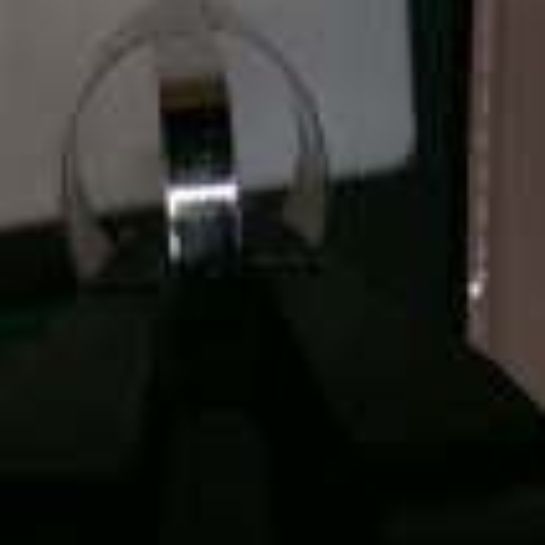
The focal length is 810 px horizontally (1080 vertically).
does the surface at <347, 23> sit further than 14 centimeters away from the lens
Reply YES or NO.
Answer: YES
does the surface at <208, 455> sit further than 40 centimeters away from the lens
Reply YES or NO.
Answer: NO
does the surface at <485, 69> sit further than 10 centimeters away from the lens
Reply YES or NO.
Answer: YES
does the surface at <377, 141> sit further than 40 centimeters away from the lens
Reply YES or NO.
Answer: NO
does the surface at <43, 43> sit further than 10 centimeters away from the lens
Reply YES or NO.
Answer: YES
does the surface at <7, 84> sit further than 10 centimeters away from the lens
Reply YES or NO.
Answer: YES
